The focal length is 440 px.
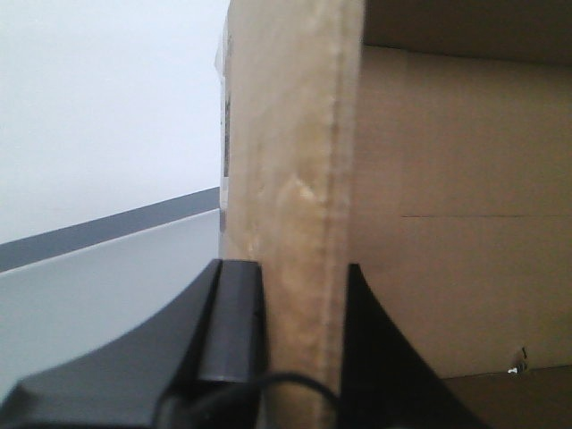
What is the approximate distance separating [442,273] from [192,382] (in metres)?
0.316

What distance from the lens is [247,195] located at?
0.134 m

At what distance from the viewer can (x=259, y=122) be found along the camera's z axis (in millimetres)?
119

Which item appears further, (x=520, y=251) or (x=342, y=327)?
(x=520, y=251)

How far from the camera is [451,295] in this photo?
355 mm

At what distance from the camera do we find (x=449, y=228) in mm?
351

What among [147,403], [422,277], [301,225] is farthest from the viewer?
[422,277]

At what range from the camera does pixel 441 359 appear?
357 millimetres

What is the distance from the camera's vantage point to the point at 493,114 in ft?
1.203

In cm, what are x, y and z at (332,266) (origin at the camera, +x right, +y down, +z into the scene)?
(0.9, 1.2, 7.2)

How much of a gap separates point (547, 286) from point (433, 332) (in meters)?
0.113

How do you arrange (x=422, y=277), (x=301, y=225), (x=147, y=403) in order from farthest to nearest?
(x=422, y=277) → (x=301, y=225) → (x=147, y=403)

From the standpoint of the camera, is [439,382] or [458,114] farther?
[458,114]

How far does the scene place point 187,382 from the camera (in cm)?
6.8

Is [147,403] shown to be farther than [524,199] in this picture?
No

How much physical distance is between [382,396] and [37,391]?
47 millimetres

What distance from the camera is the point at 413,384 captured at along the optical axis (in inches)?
2.76

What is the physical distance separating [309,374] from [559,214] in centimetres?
39.6

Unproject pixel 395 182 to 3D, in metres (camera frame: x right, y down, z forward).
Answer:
(0.097, -0.009, 0.357)

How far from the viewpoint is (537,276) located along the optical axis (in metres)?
0.380

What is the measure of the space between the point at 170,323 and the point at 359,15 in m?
0.063

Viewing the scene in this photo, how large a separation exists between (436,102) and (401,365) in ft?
1.032

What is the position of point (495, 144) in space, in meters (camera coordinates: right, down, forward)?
(0.182, -0.041, 0.366)
